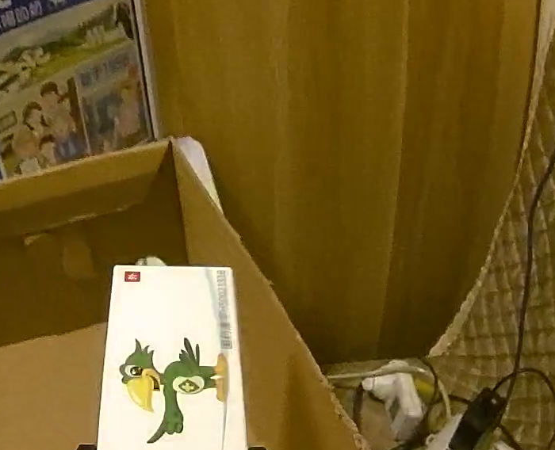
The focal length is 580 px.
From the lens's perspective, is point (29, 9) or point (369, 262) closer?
point (29, 9)

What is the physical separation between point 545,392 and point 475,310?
0.602 feet

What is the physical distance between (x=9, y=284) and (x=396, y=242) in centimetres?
58.9

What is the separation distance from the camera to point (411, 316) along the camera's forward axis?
0.926 meters

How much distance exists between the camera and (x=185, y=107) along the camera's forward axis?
2.161 feet

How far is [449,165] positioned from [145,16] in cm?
44.2

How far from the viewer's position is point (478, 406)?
0.581 metres

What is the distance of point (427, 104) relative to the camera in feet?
2.422

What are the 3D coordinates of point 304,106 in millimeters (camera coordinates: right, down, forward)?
(35, -140, 697)

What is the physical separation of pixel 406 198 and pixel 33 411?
0.590 meters

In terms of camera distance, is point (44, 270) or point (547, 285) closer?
point (44, 270)

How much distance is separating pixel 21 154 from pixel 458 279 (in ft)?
2.219

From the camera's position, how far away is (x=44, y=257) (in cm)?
36.8

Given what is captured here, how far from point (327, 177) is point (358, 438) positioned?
1.950 ft

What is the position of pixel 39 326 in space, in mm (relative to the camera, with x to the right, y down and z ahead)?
(-168, 70, 393)

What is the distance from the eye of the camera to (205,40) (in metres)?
0.624

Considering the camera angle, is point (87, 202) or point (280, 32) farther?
point (280, 32)

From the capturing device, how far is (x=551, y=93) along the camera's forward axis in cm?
62.2

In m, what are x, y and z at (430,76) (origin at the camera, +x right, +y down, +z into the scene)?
(0.195, -0.189, 0.719)

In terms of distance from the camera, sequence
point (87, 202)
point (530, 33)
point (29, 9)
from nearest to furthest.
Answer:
point (87, 202)
point (29, 9)
point (530, 33)

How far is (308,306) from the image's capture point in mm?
863

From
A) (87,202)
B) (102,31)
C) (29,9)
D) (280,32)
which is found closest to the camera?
(87,202)

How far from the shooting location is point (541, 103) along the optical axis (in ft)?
2.102
